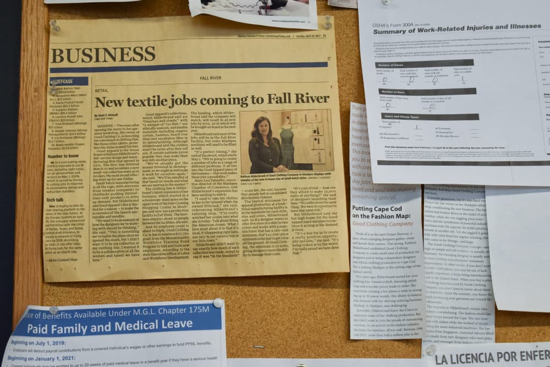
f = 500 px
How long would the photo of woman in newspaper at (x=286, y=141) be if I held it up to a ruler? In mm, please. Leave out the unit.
91
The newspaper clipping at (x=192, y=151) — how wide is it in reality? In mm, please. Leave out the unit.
294
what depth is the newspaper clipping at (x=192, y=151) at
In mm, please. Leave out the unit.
495
